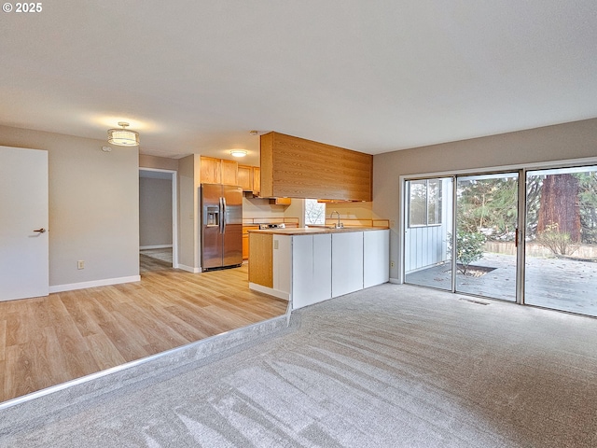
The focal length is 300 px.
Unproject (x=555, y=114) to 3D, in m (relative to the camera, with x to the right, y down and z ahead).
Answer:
(3.00, -1.28, 3.50)

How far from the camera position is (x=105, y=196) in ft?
15.9

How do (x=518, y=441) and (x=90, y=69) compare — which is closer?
(x=518, y=441)

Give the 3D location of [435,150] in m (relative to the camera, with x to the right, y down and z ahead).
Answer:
(2.30, -1.23, 5.05)

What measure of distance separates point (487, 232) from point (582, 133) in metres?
1.71

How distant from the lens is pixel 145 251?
31.6 feet

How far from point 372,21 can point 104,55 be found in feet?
6.35

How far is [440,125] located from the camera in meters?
3.97

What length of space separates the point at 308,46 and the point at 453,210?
3.87 metres

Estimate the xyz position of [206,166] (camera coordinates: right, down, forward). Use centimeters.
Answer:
(-191, -119, 622)

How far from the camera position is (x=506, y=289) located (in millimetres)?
4750

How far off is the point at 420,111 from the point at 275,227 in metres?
4.66

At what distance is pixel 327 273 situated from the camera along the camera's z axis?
177 inches

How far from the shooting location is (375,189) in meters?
5.89

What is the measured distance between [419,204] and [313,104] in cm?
367

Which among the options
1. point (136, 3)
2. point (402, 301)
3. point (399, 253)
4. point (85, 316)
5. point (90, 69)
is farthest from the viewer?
point (399, 253)

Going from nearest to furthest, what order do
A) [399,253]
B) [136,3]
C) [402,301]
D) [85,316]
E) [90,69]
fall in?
1. [136,3]
2. [90,69]
3. [85,316]
4. [402,301]
5. [399,253]

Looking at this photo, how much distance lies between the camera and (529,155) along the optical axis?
4.12 metres

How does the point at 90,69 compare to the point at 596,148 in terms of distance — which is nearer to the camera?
the point at 90,69

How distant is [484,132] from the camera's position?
4.27 metres

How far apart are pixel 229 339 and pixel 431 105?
10.6 ft

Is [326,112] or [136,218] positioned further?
[136,218]

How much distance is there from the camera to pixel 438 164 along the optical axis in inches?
197
